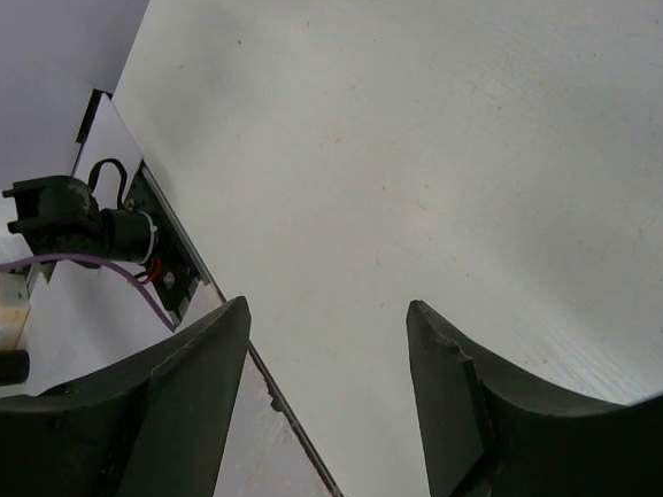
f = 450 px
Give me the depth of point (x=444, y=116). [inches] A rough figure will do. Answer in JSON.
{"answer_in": 12}
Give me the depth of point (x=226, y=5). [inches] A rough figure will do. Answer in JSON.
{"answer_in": 20}
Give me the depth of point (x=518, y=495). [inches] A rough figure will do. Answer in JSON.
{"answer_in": 2}
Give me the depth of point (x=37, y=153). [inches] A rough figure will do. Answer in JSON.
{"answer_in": 29}
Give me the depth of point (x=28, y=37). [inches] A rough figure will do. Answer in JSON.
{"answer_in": 25}
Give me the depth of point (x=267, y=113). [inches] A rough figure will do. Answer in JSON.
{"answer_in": 18}
